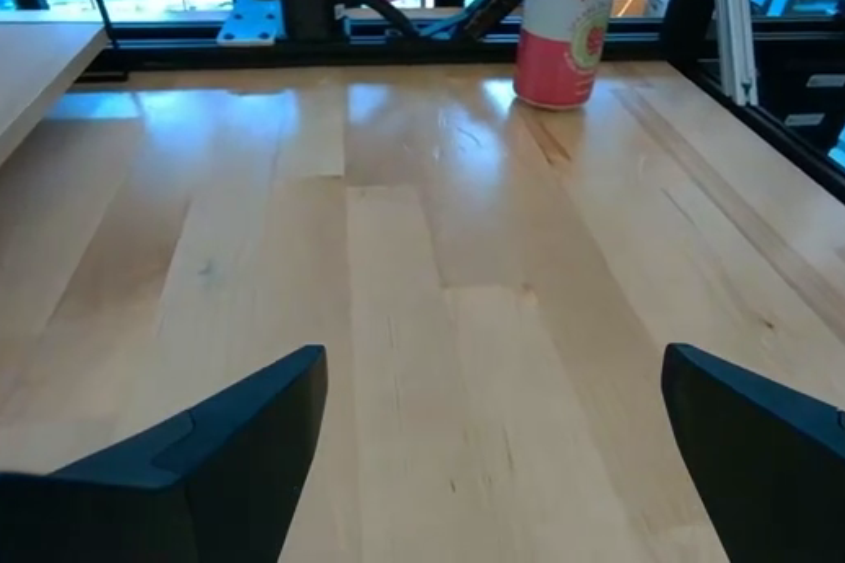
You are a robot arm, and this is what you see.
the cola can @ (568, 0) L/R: Right.
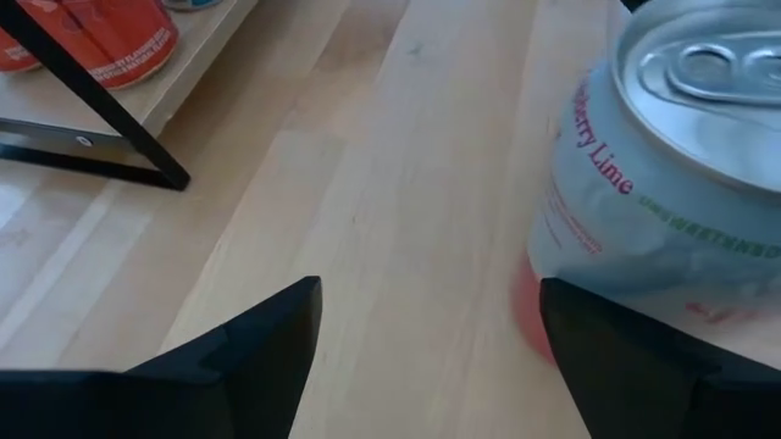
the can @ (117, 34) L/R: Left.
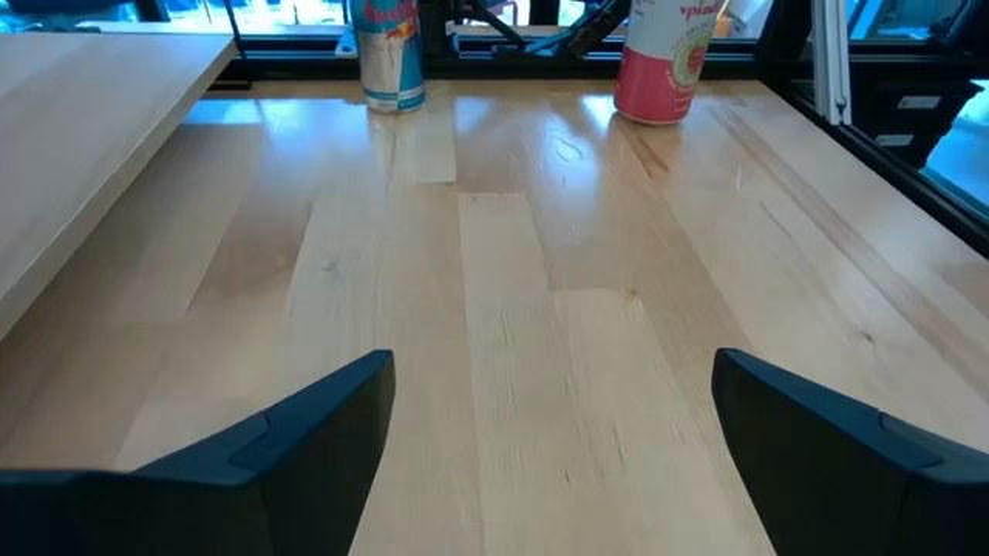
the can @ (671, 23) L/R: Right.
